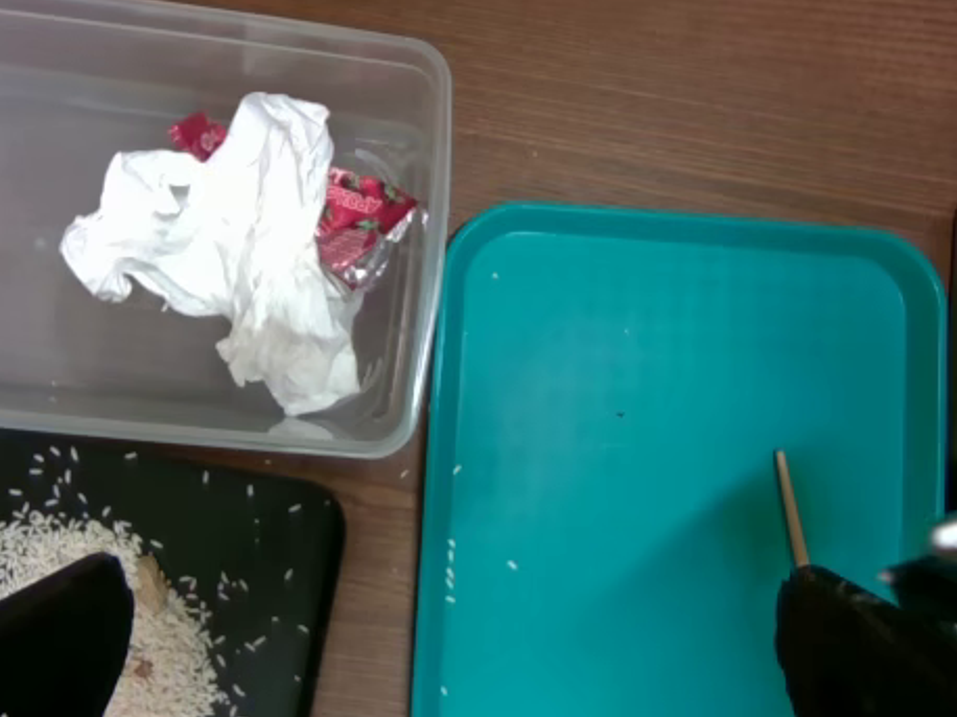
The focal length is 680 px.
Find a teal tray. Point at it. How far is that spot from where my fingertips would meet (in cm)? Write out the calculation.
Where the fingertips would meet: at (450, 593), depth ≈ 9.5 cm
Teal tray: at (667, 343), depth ≈ 40.2 cm
Ahead = object depth - fingertip depth = 40.2 - 9.5 = 30.7 cm
Right of the fingertips ≈ 12.6 cm
Down from the fingertips ≈ -3.9 cm
Distance = √(ahead² + right² + down²) = √(30.7² + 12.6² + (-3.9)²) = 33.4 cm
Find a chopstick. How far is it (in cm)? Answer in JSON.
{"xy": [782, 467], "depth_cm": 40.0}
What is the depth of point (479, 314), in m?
0.395
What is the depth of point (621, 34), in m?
0.416
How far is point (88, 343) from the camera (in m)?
0.379
